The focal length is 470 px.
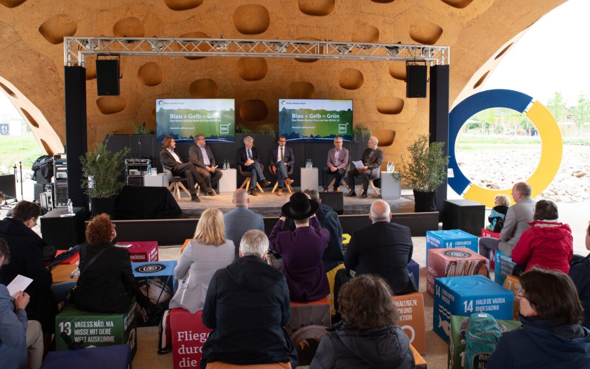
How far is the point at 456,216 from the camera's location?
7.52m

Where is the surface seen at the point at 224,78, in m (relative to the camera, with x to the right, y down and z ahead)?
(-1.77, -2.63, 11.73)

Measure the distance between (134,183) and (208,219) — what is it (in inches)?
271

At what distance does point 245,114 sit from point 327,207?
27.6 feet

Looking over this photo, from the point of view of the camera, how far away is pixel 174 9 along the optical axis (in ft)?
36.9

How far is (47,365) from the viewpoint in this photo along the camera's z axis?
2.77 m

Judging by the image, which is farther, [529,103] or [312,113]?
[312,113]

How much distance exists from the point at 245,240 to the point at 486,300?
6.89 ft

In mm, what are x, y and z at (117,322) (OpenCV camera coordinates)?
(-1260, 978, 3340)

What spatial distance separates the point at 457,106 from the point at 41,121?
32.8 ft

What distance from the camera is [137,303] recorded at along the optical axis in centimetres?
392

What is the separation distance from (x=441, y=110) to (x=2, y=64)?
9.80 m

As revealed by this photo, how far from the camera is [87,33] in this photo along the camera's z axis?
1084 centimetres

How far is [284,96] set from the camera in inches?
474

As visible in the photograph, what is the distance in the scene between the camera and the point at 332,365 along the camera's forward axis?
2.08 meters

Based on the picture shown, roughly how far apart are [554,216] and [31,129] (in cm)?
1280

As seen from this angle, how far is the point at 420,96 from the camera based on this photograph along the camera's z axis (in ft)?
29.1

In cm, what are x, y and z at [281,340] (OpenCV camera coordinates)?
(-8, 87, 262)

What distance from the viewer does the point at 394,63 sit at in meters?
12.1

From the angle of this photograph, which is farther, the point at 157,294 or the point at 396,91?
the point at 396,91

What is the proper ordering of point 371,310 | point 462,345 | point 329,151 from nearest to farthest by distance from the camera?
point 371,310 → point 462,345 → point 329,151

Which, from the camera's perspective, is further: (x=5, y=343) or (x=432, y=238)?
(x=432, y=238)

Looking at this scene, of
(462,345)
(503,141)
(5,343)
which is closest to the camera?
(5,343)
